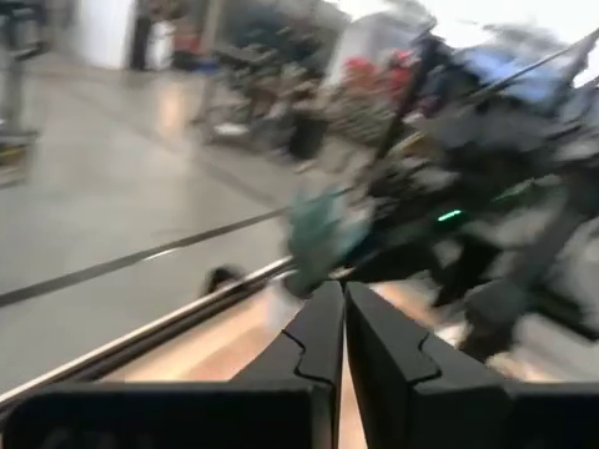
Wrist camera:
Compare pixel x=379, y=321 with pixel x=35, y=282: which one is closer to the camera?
Pixel x=379, y=321
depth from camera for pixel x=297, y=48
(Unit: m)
~4.04m
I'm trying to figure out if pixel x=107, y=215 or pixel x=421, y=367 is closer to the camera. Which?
Pixel x=421, y=367
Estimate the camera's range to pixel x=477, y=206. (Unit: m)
~0.41m
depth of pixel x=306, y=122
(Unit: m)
~4.17m
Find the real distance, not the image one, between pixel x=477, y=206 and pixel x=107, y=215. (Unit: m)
~2.66m
